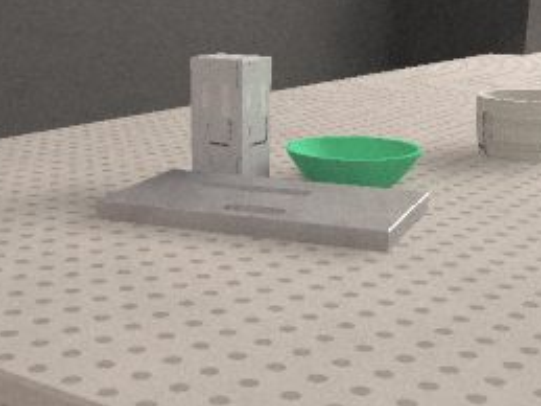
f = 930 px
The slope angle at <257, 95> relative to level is 90°.
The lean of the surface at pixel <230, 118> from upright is 0°.
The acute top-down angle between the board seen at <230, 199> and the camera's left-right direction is 21°.
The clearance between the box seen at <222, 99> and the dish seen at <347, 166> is 1.0cm.
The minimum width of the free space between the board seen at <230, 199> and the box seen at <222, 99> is 0.9cm.
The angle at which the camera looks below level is 13°.
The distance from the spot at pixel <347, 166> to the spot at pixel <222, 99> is 8.6cm.
